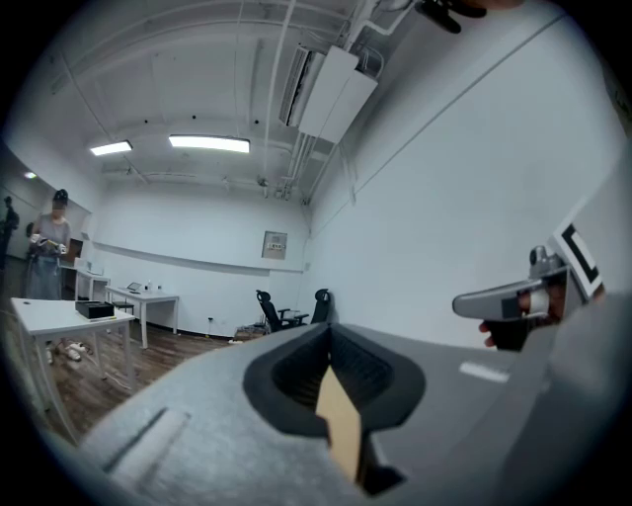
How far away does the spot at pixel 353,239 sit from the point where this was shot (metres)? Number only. 1.448
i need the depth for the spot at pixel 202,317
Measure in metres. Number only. 2.190
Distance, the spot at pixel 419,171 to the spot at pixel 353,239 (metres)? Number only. 0.839
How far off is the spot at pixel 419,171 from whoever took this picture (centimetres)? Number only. 75.8
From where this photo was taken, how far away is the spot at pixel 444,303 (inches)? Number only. 21.7
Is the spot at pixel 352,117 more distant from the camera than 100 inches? no
